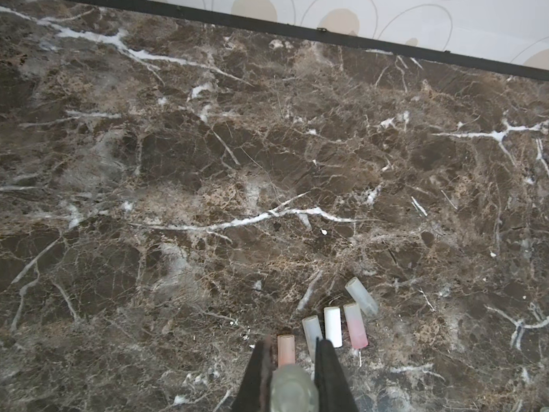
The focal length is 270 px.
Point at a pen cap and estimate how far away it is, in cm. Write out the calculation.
Pixel: (365, 301)
Endpoints: (349, 280), (376, 316)
Size in pixels = √((376 − 349)² + (316 − 280)²) = 45 px
True size ≈ 4.2 cm
Distance from the camera = focal length × true size ÷ size in pixels = 270 × 4.2 ÷ 45 = 25.2 cm
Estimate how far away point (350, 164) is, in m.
0.30
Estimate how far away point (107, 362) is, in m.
0.21
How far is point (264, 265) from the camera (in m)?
0.26
